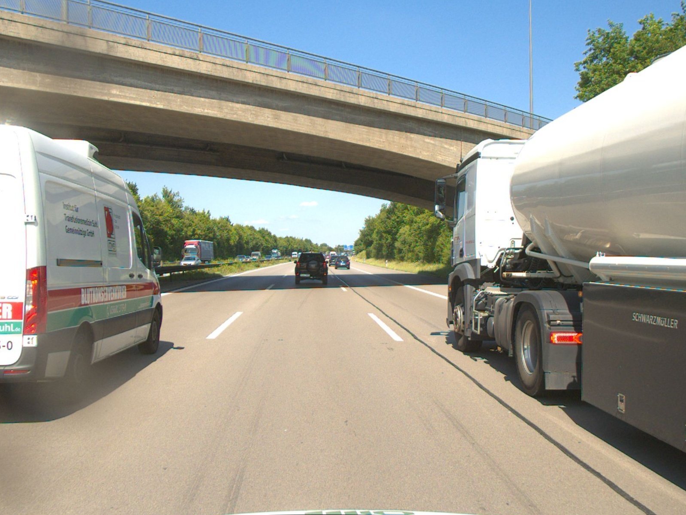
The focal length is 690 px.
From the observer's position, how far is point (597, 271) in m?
7.87

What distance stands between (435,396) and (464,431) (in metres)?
1.58

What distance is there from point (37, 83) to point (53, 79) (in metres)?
0.57

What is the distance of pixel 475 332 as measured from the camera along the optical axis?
1047 centimetres

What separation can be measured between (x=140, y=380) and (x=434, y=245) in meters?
67.3

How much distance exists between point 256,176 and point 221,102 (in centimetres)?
1641

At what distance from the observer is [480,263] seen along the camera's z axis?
33.8 feet

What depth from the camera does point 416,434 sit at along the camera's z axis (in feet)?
19.6

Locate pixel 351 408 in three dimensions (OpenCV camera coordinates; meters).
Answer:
(0.09, 1.46, 7.04)

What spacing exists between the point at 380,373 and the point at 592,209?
11.5 feet

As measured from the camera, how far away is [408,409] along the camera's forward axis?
701 centimetres

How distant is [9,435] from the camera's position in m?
5.21

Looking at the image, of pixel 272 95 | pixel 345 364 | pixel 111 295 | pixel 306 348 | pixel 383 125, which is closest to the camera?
pixel 111 295

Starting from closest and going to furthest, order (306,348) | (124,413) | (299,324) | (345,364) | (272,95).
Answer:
(124,413) < (345,364) < (306,348) < (299,324) < (272,95)

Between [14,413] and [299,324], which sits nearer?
[14,413]

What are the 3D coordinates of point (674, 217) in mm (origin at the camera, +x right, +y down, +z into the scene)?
(2526, -293, 5360)

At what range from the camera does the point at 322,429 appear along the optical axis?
6.13 metres

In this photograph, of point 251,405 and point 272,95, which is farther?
point 272,95

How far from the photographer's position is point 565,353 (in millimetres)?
7277

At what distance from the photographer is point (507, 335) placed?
372 inches

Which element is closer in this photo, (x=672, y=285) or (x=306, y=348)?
(x=672, y=285)

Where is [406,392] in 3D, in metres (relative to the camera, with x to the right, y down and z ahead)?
(0.73, 1.47, 7.96)

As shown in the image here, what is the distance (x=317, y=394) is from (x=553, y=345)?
8.41 ft
